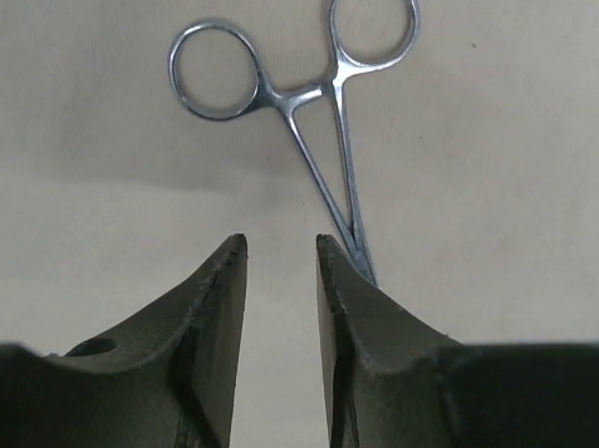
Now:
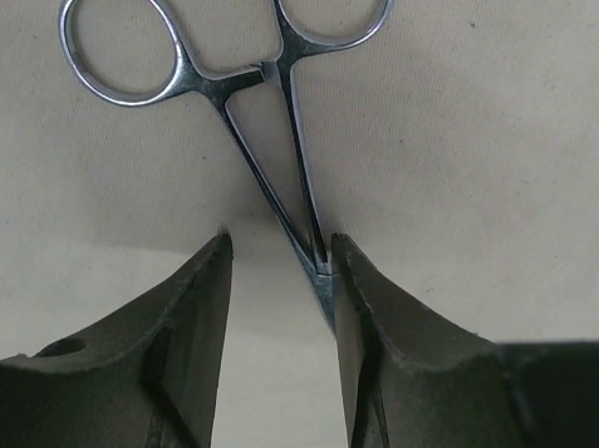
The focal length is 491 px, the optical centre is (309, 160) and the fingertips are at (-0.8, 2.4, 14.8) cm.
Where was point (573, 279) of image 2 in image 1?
[555, 241]
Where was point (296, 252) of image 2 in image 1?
[340, 232]
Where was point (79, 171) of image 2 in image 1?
[169, 175]
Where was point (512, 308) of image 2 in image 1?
[508, 269]
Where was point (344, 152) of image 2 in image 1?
[378, 148]
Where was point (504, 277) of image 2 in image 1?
[501, 244]
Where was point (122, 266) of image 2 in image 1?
[195, 254]
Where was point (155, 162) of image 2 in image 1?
[231, 164]
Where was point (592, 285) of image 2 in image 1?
[570, 246]
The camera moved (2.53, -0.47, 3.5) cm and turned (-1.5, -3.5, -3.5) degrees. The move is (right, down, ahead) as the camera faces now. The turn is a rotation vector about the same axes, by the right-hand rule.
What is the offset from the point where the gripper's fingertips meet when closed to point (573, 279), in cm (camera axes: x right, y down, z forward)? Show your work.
In image 1: (555, 241)
Lens distortion: small
Corrected for the turn = (555, 241) rotated by (1.5, 3.5, 3.5) degrees = (587, 247)
Shift in y = 247 − 279 = -32 px
Pixels from centre = 247 − 160 = 87 px
Depth = (focal length × move down − pixels from centre × move ahead) ÷ shift = (491 × (-0.47) − 87 × 3.5) ÷ (-32) = (-230.77 − 304.5) ÷ (-32) = -535.27 ÷ (-32) = 16.7 cm
Right of the camera = (x − centre x) × depth ÷ focal length = (573 − 309) × 16.7 ÷ 491 = 9.0 cm
Down from the camera = (y − centre y) × depth ÷ focal length = (279 − 160) × 16.7 ÷ 491 = 4.0 cm
Offset = (right, down, depth) − fingertips = (9.0, 4.0, 16.7) − (-0.8, 2.4, 14.8) = (9.8, 1.6, 1.9) cm
Between the fingers? no
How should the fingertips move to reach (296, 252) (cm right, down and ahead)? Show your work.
In image 1: (340, 232)
Lens distortion: small
Corrected for the turn = (340, 232) rotated by (1.5, 3.5, 3.5) degrees = (366, 222)
Shift in x = 366 − 296 = 70 px
Pixels from centre = 366 − 309 = 57 px
Depth = (focal length × move right − pixels from centre × move ahead) ÷ shift = (491 × 2.53 − 57 × 3.5) ÷ 70 = (1242.23 − 199.5) ÷ 70 = 1042.73 ÷ 70 = 14.9 cm
Right of the camera = (x − centre x) × depth ÷ focal length = (296 − 309) × 14.9 ÷ 491 = -0.4 cm
Down from the camera = (y − centre y) × depth ÷ focal length = (252 − 160) × 14.9 ÷ 491 = 2.8 cm
Offset = (right, down, depth) − fingertips = (-0.4, 2.8, 14.9) − (-0.8, 2.4, 14.8) = (0.4, 0.4, 0.1) cm
Between the fingers? yes
